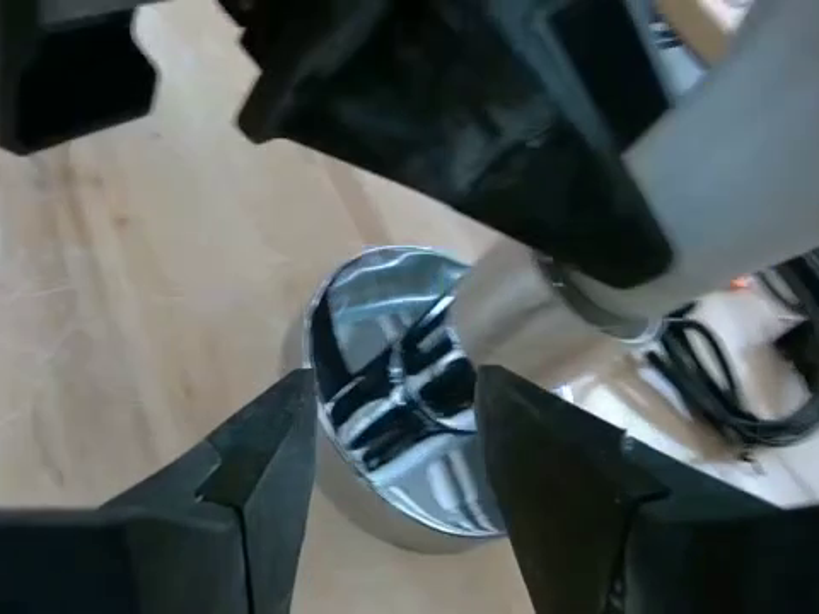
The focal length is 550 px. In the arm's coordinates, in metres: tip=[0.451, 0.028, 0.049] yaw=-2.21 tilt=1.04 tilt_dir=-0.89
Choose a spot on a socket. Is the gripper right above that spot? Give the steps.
Socket: pixel (389, 401)
Spot straight below the gripper: (292, 504)
Error right in the image ~ 0.019 m
Error up in the image ~ 0.024 m
Image right, in the arm's axes = (cos(yaw), sin(yaw)) = (cos(-2.21), sin(-2.21)) = (-0.597, -0.803)
Image up, in the arm's axes = (-sin(yaw), cos(yaw)) = (0.803, -0.597)
Move = error right * image right + error up * image up = 0.019 * (-0.597, -0.803) + 0.024 * (0.803, -0.597) = (0.008, -0.030) m
Target = tip + move = (0.451, 0.028) + (0.008, -0.030) = (0.459, -0.002) m
Length of the move = sqrt(0.008**2 + (-0.030)**2) = 0.031 m
Lined up (within 0.02 m)? 0.031 >= 0.02, so no
